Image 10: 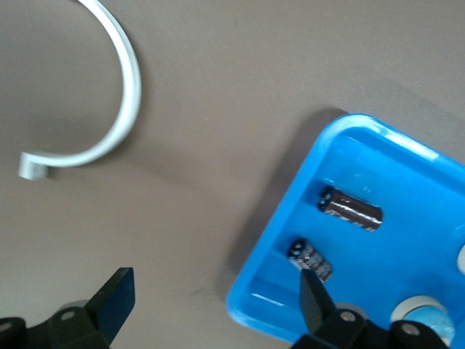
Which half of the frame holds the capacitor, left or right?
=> Right
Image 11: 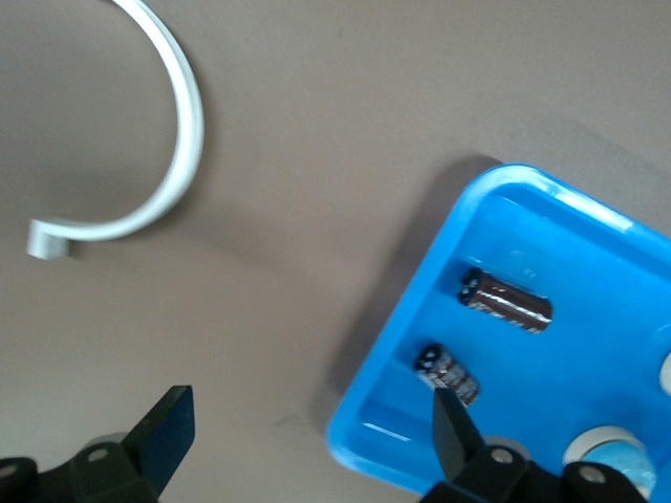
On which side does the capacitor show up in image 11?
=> Right
